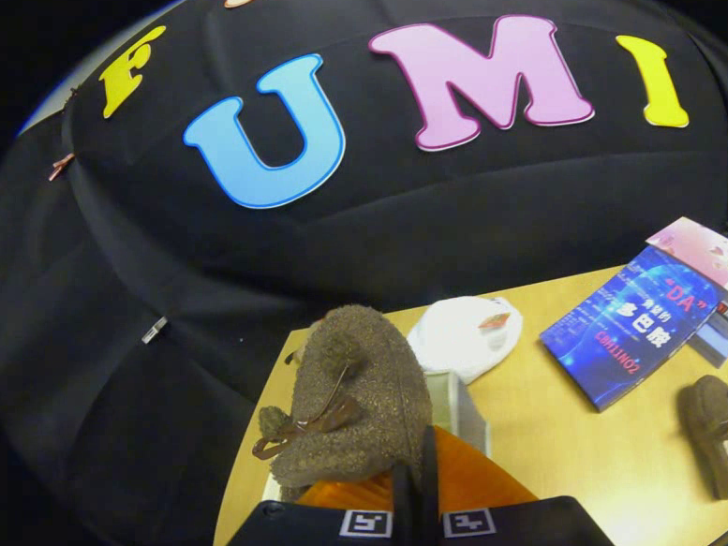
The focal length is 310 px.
the point at (445, 515) depth estimate (meters): 0.06
more remote of the point at (658, 372) and the point at (227, 451): point at (227, 451)
distance from camera to the point at (363, 252) (meters): 0.67
the point at (239, 215) camera range (meters): 0.66
farther item, the point at (349, 125) vs the point at (221, 410): point at (221, 410)
